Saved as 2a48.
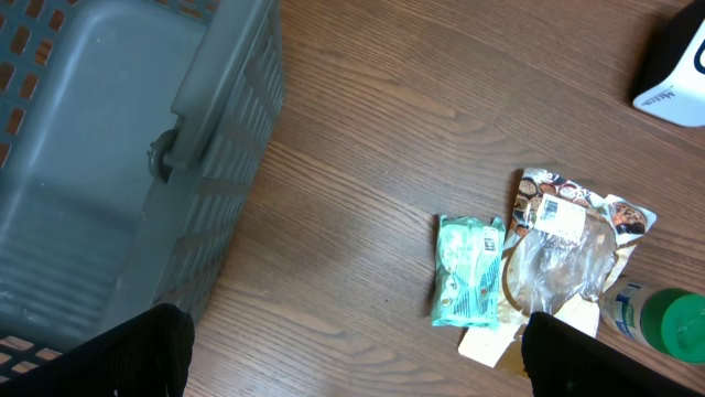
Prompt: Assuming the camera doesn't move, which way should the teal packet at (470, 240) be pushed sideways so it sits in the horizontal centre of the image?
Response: Left

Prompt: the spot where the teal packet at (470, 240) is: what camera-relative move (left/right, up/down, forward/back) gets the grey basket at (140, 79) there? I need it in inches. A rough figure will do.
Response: Right by 14 inches; down by 7 inches; forward by 0 inches

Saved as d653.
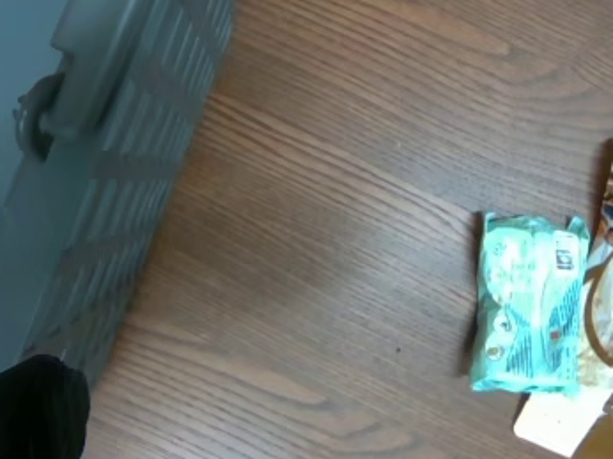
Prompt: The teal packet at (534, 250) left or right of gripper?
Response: Right

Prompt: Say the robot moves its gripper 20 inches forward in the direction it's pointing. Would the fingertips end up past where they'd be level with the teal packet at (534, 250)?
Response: Yes

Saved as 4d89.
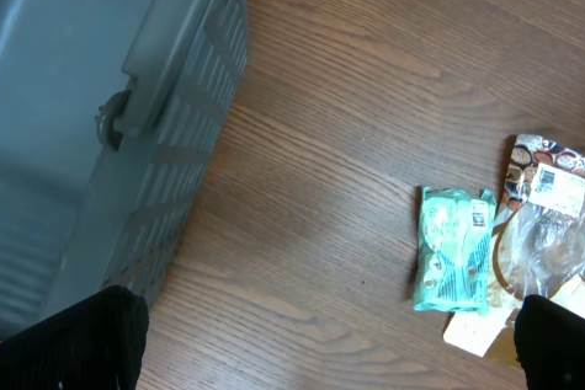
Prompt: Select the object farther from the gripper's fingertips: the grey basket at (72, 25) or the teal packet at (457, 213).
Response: The grey basket

